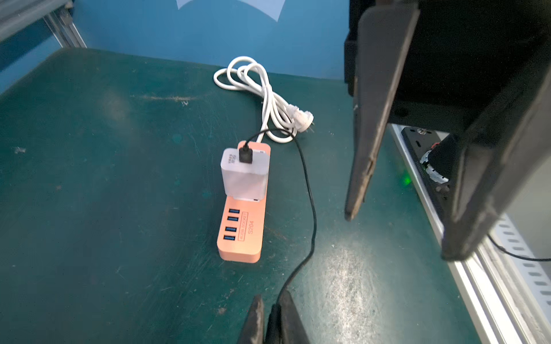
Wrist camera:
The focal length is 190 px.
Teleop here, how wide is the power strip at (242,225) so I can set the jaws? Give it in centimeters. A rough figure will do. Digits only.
5
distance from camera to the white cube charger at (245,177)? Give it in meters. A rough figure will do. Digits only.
0.21
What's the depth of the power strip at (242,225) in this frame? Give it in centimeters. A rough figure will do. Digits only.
22
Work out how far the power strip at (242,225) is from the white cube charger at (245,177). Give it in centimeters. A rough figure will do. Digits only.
5
